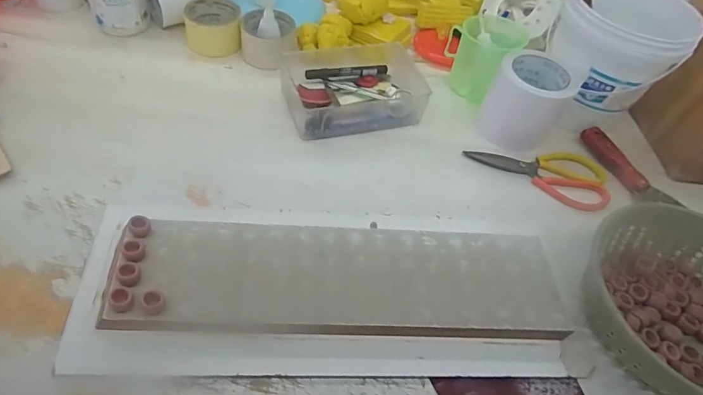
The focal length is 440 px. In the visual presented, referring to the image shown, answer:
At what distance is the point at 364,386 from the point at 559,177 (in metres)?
0.417

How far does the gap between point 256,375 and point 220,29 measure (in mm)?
529

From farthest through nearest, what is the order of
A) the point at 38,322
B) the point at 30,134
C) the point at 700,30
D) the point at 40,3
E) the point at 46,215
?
1. the point at 40,3
2. the point at 700,30
3. the point at 30,134
4. the point at 46,215
5. the point at 38,322

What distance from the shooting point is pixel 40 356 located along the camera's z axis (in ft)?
1.279

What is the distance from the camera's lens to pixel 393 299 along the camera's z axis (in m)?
0.452

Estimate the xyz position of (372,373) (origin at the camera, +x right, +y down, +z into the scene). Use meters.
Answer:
(0.020, 0.176, 0.433)

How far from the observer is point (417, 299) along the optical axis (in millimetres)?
459

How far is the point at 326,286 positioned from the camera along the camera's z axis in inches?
17.71

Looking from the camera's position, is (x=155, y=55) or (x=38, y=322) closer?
(x=38, y=322)

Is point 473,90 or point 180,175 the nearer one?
point 180,175

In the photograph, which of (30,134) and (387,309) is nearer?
(387,309)

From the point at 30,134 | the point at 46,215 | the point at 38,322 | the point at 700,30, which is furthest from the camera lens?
the point at 700,30

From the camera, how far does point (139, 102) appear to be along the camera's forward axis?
0.621 meters

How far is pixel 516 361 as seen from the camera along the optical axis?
0.464 metres

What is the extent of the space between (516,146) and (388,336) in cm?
37.5

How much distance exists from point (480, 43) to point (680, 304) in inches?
17.47

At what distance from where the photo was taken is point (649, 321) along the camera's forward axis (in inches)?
19.92

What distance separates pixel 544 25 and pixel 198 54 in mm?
564

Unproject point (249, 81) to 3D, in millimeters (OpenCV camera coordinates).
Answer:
(-164, -185, 693)

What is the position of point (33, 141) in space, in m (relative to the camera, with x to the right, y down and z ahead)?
(-0.407, -0.071, 0.535)

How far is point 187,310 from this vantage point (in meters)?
0.409

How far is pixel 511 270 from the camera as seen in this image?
1.647 ft

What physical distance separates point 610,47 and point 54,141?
2.497ft
